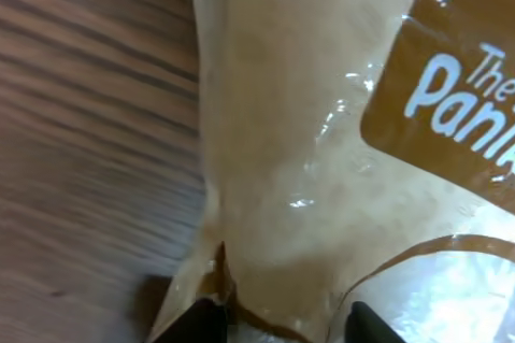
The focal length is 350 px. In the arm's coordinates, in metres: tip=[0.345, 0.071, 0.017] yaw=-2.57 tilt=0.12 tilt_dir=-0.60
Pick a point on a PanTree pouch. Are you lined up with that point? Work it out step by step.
PanTree pouch: pixel (414, 134)
Spot straight below the gripper: (280, 318)
Error right in the image ≈ 0.029 m
Error up in the image ≈ 0.051 m
Image right, in the arm's axes = (cos(yaw), sin(yaw)) = (cos(-2.57), sin(-2.57)) = (-0.841, -0.541)
Image up, in the arm's axes = (-sin(yaw), cos(yaw)) = (0.541, -0.841)
Move = error right × image right + error up × image up = 0.029 × (-0.841, -0.541) + 0.051 × (0.541, -0.841) = (0.003, -0.059) m
Target = tip + move = (0.345, 0.071) + (0.003, -0.059) = (0.348, 0.012) m
Distance to move = √(0.003² + (-0.059)²) = 0.059 m
Lined up (within 0.02 m)? 0.059 ≥ 0.02, so no
